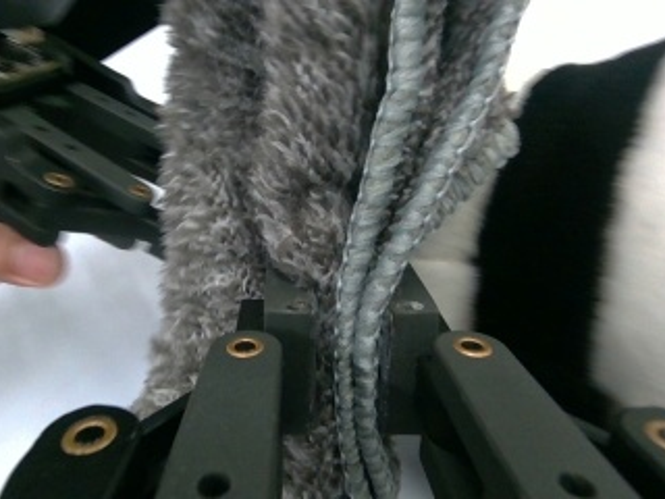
How far away does the point at (231, 57) sit from the point where this was shot (inches)? Just the number. Answer: 3.4
What's the length of the vector from the point at (400, 111) to the point at (325, 28) (inches)? Just the number. Answer: 0.7
Please compute the straight-line distance between the point at (323, 429) and the point at (231, 57). [inches] Just the number. Answer: 2.9
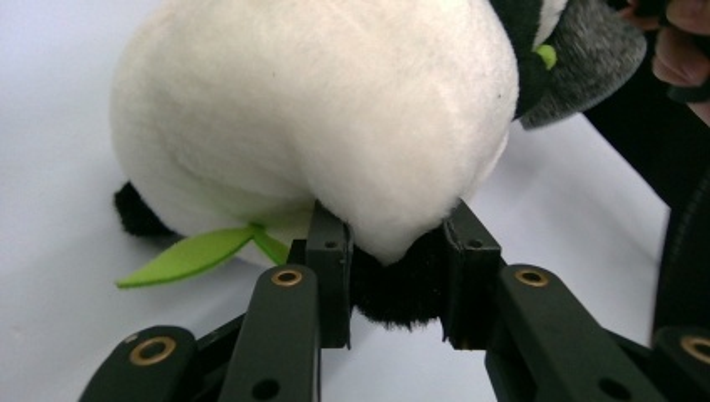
How far away does the point at (250, 52) sit from the point where this was shot (inches)? Just the number. Answer: 3.1
What's the length of the vector from the point at (163, 158) to the point at (375, 96) (inches)? Just the number. Answer: 2.5
Please compute the straight-line distance between the point at (76, 255) and the point at (223, 344). [inches] Just the number. Answer: 4.0
